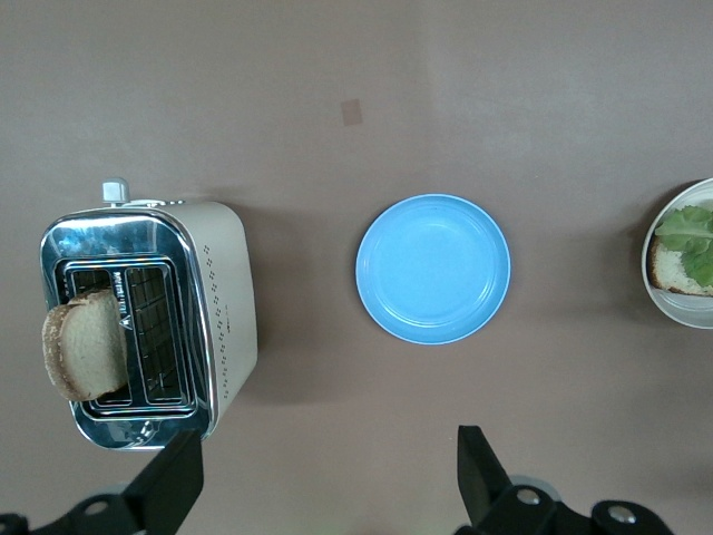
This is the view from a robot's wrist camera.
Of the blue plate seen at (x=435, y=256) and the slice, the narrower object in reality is the slice.
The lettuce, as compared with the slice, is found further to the right in the image.
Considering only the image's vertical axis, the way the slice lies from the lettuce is down.
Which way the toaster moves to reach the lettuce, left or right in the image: right.
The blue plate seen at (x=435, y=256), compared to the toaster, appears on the right side in the image.
